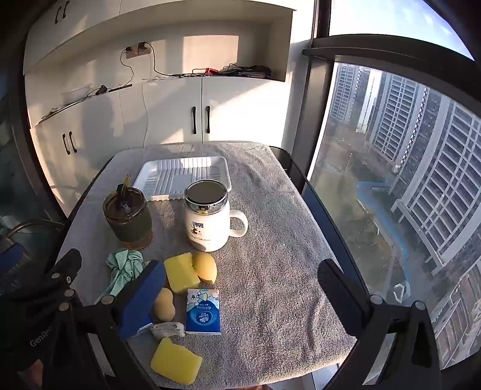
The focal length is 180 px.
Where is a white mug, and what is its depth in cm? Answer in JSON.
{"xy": [207, 213], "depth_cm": 29.9}
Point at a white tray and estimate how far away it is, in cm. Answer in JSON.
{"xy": [161, 179], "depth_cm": 53.2}
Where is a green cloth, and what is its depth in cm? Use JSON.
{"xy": [126, 263], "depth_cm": 27.7}
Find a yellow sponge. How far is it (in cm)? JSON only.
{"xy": [182, 277], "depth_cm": 28.8}
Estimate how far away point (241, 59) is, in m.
0.865
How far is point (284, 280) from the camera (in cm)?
32.4
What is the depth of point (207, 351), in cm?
21.8
